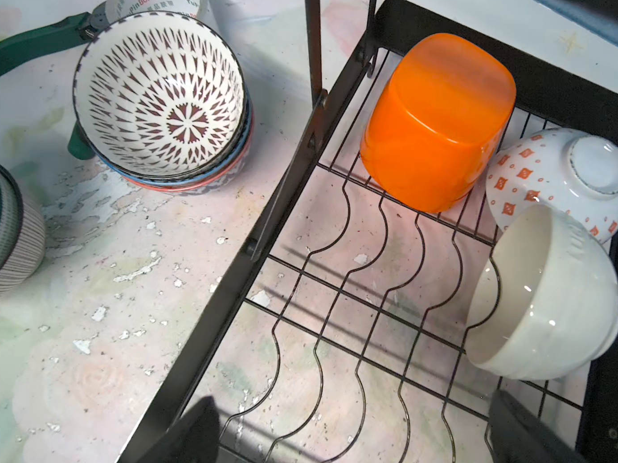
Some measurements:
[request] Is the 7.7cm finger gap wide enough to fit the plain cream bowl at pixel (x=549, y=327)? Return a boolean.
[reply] False
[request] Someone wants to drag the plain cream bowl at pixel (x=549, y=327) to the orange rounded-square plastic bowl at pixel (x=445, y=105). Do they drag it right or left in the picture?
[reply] Left
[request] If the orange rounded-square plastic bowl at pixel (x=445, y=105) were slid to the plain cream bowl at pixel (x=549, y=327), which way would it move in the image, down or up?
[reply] Down
